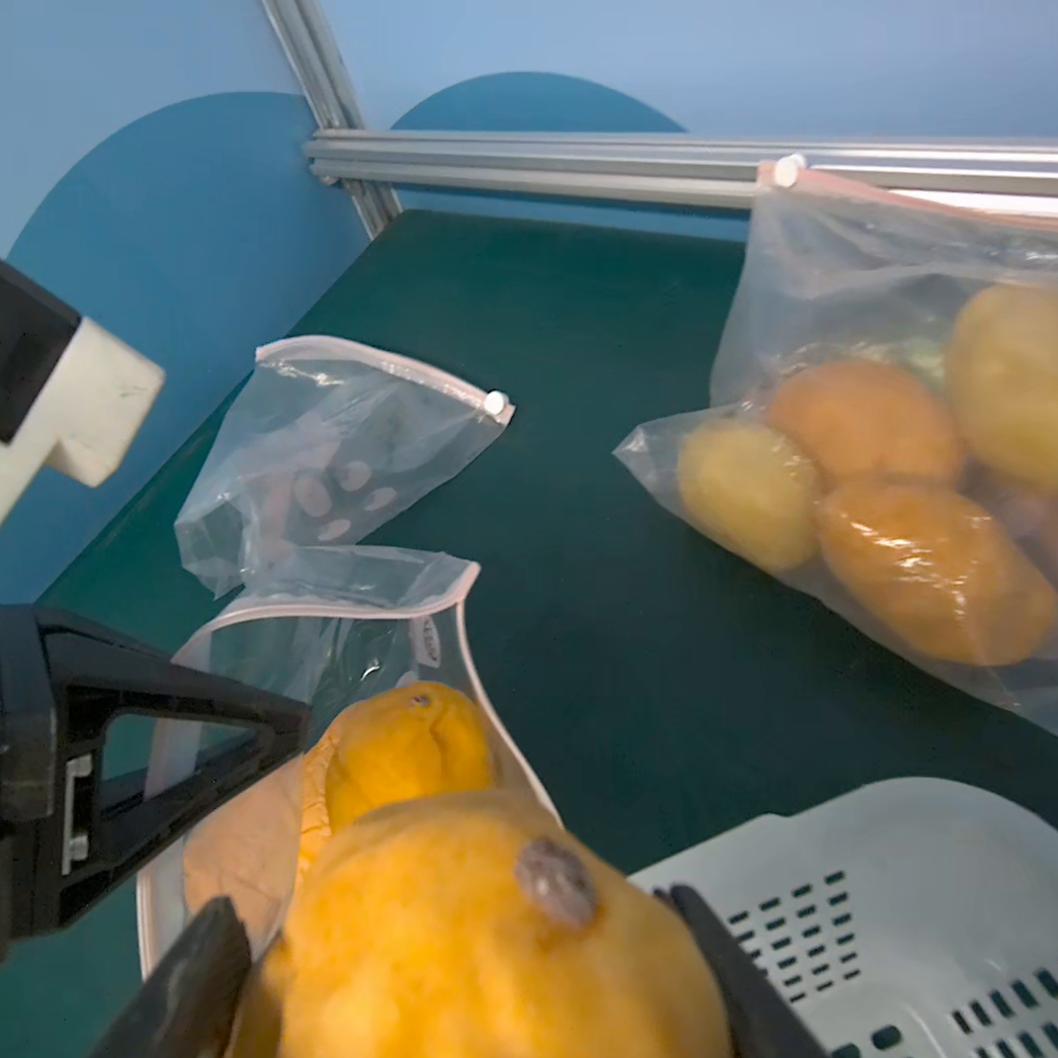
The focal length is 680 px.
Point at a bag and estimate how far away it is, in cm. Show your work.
Location: (349, 428)
Edges: (177, 536), (426, 364)
Size in pixels = √((426 − 177)² + (536 − 364)²) = 303 px
Real size ≈ 22.0 cm
Depth = focal length × real size / size in pixels = 680 × 22.0 / 303 = 49.4 cm
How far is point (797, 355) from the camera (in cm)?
35.9
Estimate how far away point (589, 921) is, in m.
0.072
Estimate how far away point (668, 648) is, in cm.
36.4
